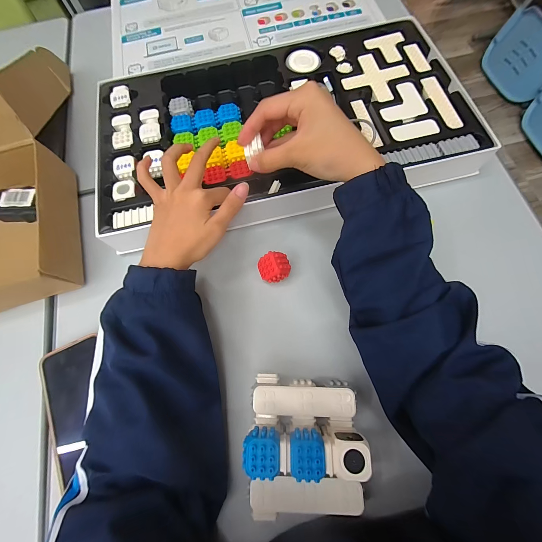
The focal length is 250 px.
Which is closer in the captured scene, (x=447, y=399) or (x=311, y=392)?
(x=447, y=399)

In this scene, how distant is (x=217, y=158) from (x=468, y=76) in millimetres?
1611

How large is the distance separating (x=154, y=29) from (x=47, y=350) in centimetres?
63.3

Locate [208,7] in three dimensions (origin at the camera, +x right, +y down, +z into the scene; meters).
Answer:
(-0.132, -0.557, 0.526)

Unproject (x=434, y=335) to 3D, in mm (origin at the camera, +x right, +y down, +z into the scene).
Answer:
(147, 58, 224)

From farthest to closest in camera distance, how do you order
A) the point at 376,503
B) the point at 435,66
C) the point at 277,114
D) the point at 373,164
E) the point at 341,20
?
1. the point at 341,20
2. the point at 435,66
3. the point at 376,503
4. the point at 277,114
5. the point at 373,164

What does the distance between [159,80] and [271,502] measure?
586 millimetres

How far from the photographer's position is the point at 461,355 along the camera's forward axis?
0.218 metres

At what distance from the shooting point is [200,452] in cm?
25.0

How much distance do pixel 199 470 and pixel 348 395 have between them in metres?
0.167

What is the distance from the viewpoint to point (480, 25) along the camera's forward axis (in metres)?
1.278

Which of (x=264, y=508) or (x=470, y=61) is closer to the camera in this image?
(x=264, y=508)

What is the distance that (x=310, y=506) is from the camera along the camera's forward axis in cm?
23.7

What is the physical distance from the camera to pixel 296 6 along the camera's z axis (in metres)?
0.511

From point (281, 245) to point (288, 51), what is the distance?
1.081 feet

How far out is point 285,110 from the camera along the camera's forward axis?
0.742 feet

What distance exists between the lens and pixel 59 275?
1.018ft

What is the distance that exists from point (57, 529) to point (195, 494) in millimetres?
106

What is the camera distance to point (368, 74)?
38.8cm

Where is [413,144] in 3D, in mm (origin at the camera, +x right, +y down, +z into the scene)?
(197, -175, 344)

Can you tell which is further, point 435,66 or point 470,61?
point 470,61

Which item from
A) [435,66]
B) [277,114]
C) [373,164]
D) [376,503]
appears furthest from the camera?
[435,66]

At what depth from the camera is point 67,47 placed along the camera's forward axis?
0.519 m
